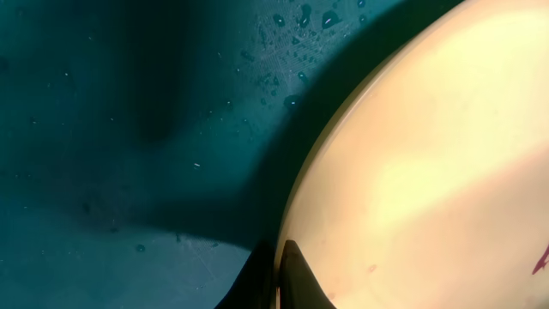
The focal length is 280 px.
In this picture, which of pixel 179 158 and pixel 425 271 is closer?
pixel 179 158

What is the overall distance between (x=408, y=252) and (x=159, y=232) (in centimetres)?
9.6

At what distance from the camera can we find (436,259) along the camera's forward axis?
0.391ft

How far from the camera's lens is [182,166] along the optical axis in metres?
0.082

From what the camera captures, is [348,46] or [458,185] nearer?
[348,46]

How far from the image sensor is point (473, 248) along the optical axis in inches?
4.83

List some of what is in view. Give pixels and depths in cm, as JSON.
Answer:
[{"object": "turquoise tray", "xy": [292, 34], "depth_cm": 7.7}]

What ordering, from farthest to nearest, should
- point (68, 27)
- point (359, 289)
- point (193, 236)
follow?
point (359, 289)
point (193, 236)
point (68, 27)

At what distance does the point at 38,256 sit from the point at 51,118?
1.68 inches

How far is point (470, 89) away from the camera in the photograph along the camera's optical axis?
93 mm

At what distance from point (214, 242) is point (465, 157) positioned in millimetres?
96

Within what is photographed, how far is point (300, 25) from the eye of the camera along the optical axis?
0.252ft

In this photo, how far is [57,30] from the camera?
0.213ft

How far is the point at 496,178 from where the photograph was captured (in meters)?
0.111

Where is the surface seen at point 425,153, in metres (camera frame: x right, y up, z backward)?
(0.053, 0.001, -0.098)

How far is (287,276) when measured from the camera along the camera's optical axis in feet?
0.225

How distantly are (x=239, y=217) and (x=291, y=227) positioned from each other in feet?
0.058

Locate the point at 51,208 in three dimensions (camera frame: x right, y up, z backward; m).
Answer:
(-0.063, -0.015, -0.078)
